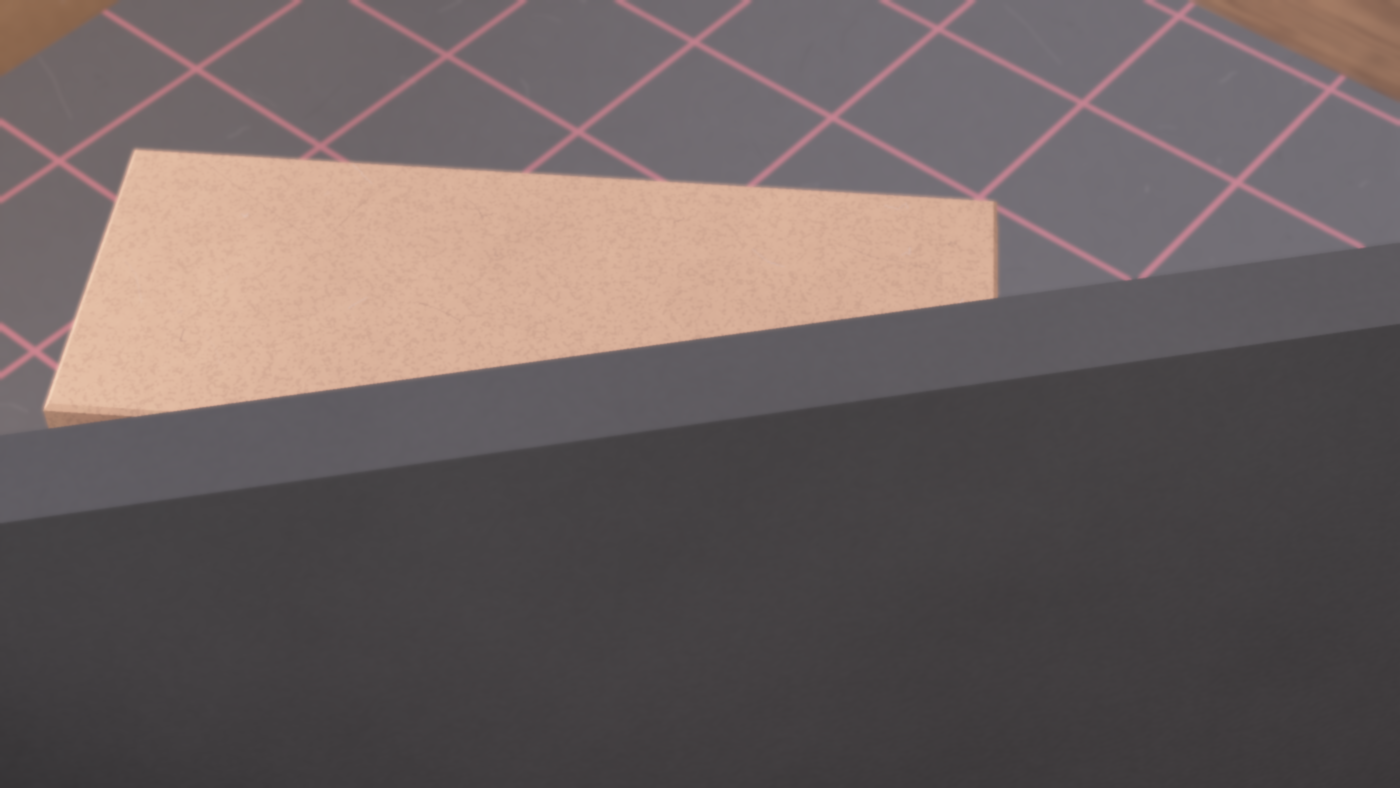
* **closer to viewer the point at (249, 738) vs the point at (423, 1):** the point at (249, 738)
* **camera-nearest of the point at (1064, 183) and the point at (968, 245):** the point at (968, 245)
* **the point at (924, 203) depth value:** 15.5 inches
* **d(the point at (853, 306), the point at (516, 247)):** 2.2 inches
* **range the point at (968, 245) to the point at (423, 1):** 8.8 inches
